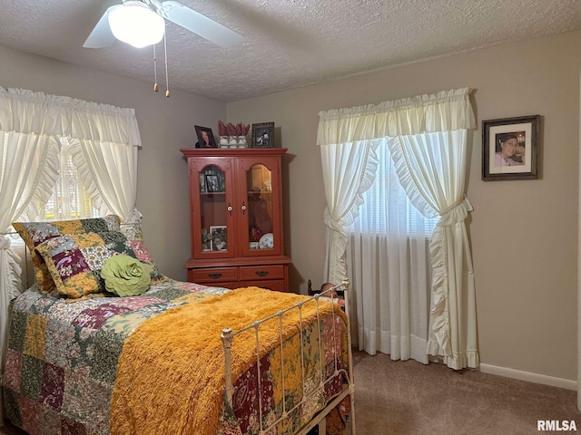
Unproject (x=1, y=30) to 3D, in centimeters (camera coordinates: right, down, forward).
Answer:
(-169, -110, 231)

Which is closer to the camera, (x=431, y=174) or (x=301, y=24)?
(x=301, y=24)

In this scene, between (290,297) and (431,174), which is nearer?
(290,297)

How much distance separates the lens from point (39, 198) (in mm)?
2699

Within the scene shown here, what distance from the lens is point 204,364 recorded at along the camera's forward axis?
1.48 meters

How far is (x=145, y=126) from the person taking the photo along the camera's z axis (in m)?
3.41

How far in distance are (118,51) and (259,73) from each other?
1.08 metres

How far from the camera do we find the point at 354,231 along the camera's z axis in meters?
3.46

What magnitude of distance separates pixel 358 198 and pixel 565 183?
146 centimetres

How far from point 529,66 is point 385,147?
1116 mm

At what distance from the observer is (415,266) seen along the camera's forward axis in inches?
125

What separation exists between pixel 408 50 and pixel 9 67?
271 cm

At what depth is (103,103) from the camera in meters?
3.10

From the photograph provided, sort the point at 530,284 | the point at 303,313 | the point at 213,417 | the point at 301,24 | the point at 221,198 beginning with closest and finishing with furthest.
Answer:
the point at 213,417 < the point at 303,313 < the point at 301,24 < the point at 530,284 < the point at 221,198

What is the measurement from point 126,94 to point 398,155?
7.50ft

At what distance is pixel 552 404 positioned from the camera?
2.48 m

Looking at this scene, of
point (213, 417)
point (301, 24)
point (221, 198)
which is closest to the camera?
point (213, 417)

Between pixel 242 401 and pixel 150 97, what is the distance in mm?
2795

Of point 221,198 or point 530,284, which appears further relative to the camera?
point 221,198

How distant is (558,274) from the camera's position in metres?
2.65

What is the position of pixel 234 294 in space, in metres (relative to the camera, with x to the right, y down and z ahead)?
(-0.32, 0.44, 2.25)

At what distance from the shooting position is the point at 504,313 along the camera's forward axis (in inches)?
112

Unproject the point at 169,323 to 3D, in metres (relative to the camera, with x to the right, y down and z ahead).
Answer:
(-0.55, 0.48, 1.80)
